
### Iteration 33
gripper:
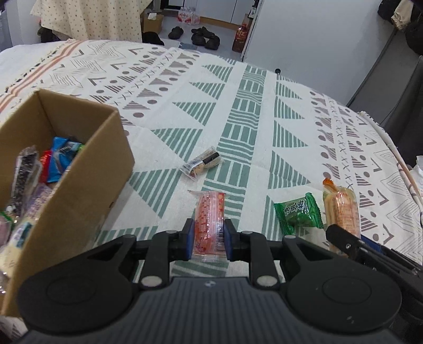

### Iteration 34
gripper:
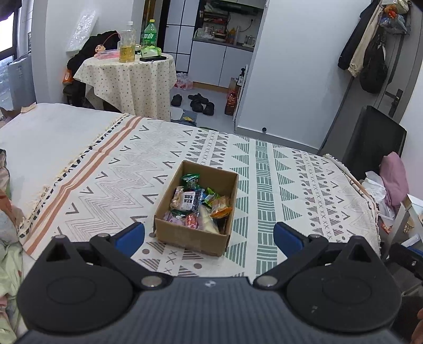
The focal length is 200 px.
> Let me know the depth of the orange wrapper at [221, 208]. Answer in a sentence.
The estimated depth of the orange wrapper at [221, 208] from the camera is 42.3 cm.
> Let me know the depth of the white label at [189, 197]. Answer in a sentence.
The camera sees the white label at [189, 197] at a depth of 46.7 cm.
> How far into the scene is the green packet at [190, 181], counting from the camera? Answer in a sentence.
The camera sees the green packet at [190, 181] at a depth of 51.4 cm.
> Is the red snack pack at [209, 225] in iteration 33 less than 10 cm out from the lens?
No
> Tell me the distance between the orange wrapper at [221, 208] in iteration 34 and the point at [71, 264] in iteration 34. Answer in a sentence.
Measured in 3D, the distance from the orange wrapper at [221, 208] in iteration 34 to the point at [71, 264] in iteration 34 is 37.7 cm.
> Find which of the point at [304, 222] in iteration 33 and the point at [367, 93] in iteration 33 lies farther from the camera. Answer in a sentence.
In terms of distance to the camera, between the point at [304, 222] in iteration 33 and the point at [367, 93] in iteration 33 the larger belongs to the point at [367, 93] in iteration 33.
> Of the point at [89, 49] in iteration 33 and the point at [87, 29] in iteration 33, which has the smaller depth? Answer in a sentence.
Comparing how far the point at [89, 49] in iteration 33 and the point at [87, 29] in iteration 33 are from the camera, the nearer is the point at [89, 49] in iteration 33.
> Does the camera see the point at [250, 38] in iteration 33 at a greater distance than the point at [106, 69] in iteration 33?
Yes
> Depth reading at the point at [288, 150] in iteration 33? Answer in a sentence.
Measured from the camera, the point at [288, 150] in iteration 33 is 30.4 cm away.
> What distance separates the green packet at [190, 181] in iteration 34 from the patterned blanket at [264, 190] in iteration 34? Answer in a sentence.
A string stretched from the green packet at [190, 181] in iteration 34 to the patterned blanket at [264, 190] in iteration 34 would measure 25.9 cm.
